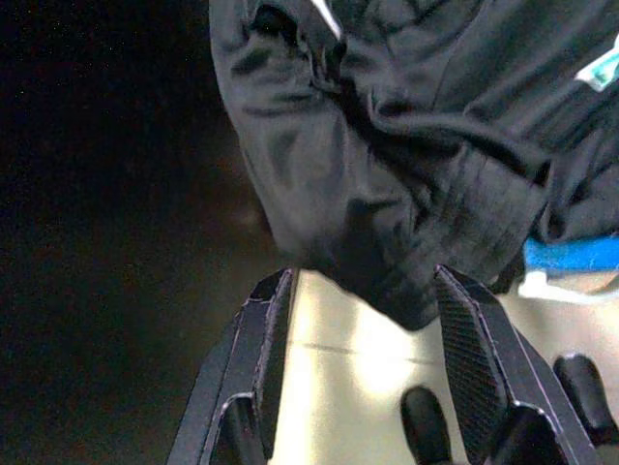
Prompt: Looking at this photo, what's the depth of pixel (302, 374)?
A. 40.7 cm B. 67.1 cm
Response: B.

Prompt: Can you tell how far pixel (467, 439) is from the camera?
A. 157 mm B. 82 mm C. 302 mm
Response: B.

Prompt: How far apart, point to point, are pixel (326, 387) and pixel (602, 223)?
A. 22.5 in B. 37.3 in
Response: A.

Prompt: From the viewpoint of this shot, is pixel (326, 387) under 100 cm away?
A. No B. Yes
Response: B.

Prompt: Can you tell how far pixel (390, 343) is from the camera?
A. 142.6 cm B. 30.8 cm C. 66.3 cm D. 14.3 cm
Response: C.

